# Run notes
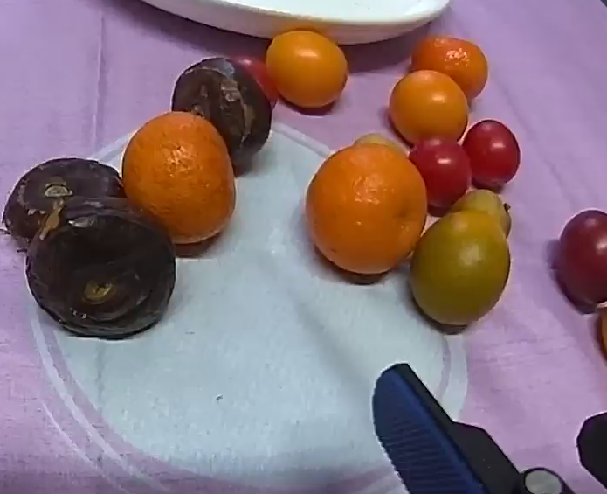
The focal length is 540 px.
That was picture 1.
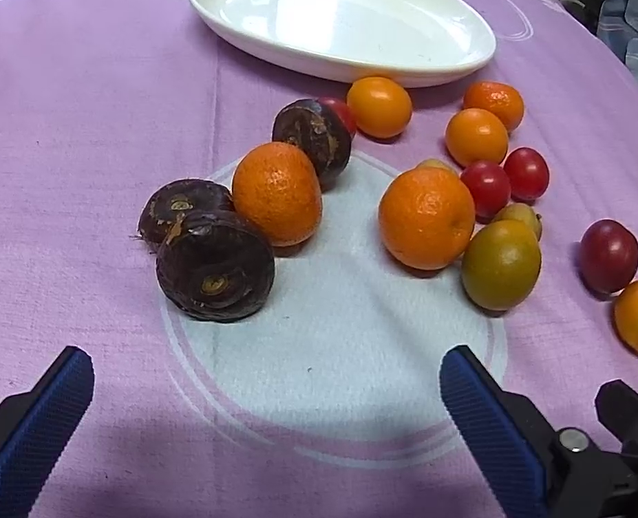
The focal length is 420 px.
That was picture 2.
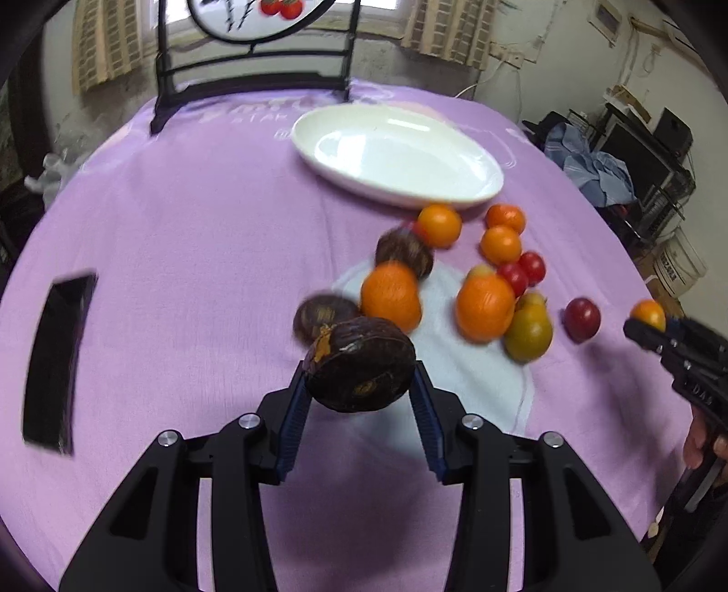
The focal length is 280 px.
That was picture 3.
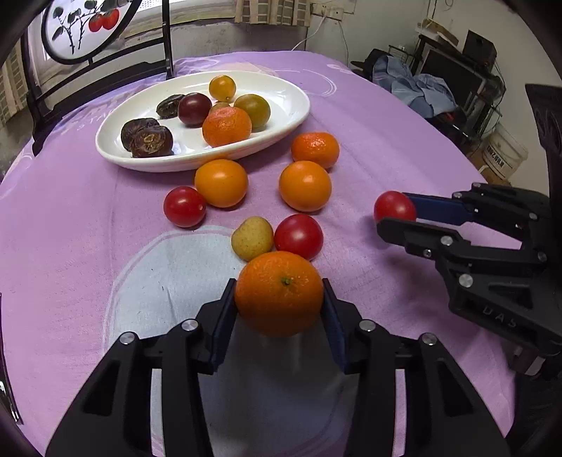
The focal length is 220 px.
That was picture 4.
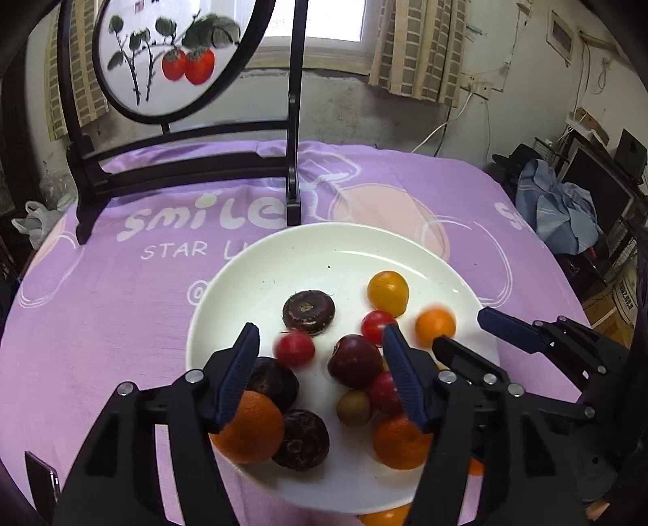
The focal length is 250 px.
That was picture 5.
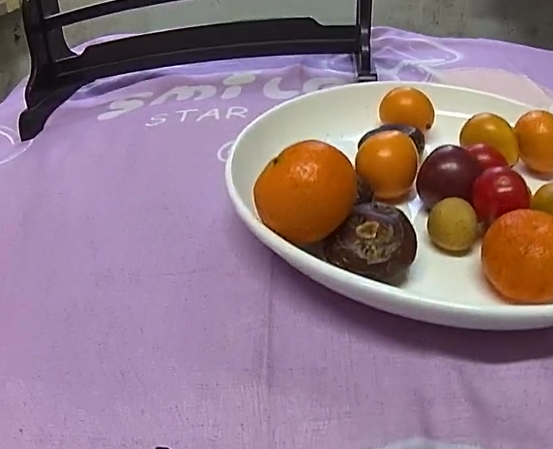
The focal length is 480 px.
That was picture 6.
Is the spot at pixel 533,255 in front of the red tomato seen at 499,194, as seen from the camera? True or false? True
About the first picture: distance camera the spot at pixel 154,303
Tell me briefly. Maybe 0.156 m.
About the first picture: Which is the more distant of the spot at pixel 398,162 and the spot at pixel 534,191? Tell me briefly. The spot at pixel 534,191.
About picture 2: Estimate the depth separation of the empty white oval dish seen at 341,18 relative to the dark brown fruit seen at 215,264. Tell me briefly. My estimate is 0.174 m.
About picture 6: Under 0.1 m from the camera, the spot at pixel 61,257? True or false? False
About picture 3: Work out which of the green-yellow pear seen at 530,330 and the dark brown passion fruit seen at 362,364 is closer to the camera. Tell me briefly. Should be the dark brown passion fruit.
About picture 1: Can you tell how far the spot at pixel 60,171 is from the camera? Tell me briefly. The camera is 0.167 m from the spot at pixel 60,171.
